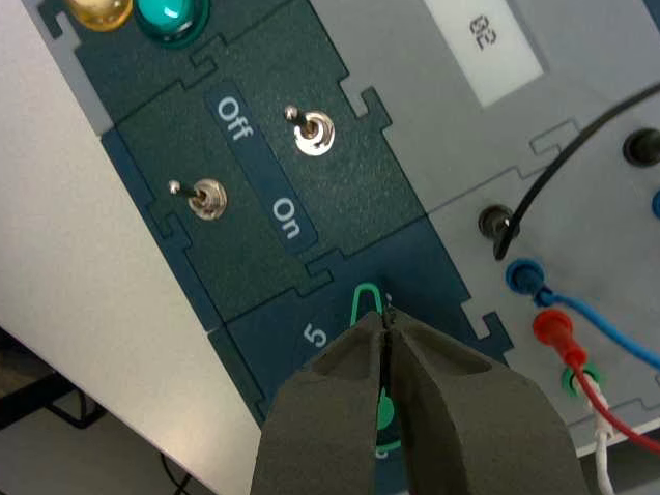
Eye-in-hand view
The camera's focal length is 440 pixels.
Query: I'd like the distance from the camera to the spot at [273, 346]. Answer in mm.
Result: 194 millimetres
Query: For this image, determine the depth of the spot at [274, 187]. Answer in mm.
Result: 186 millimetres
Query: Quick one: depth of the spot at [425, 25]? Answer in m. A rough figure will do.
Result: 0.16 metres
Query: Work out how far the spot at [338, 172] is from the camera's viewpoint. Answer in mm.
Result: 179 millimetres
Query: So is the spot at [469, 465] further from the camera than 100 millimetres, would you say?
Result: no
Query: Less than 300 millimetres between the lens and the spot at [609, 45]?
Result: yes
